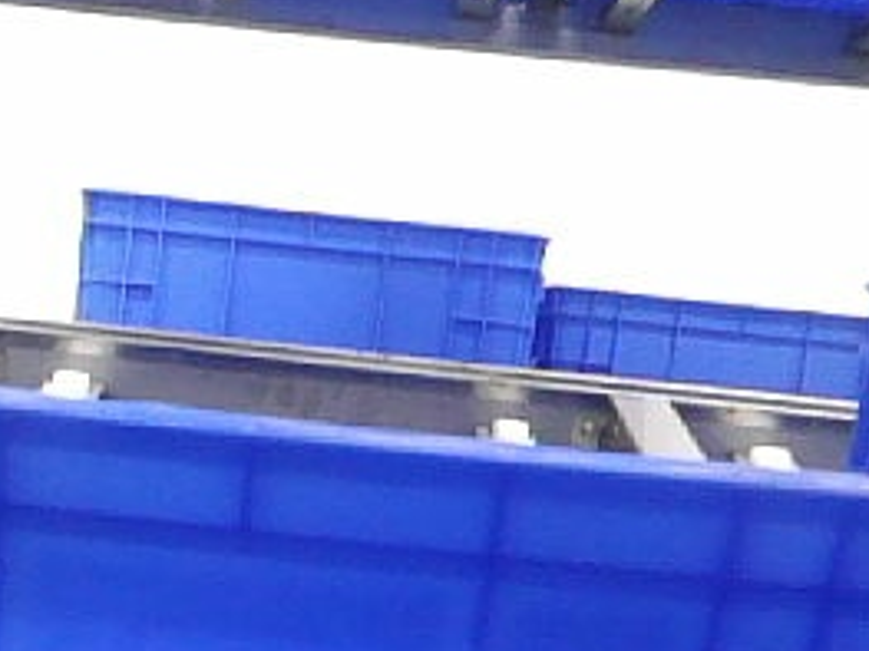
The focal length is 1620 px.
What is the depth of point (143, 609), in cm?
46.5
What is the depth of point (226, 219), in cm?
150.3
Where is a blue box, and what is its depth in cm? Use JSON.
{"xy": [166, 262], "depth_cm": 150.8}
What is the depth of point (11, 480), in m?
0.454
